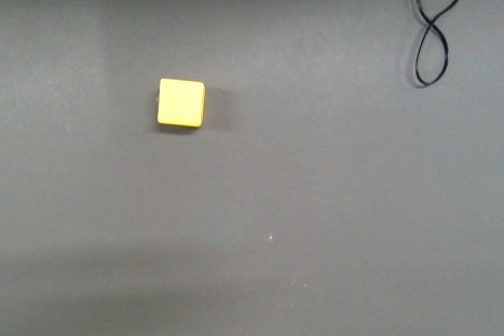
**Question:** Width of the yellow block at (181,97) greater than 8 centimeters? Write 1 for yes and 0 for no.
**Answer:** 0

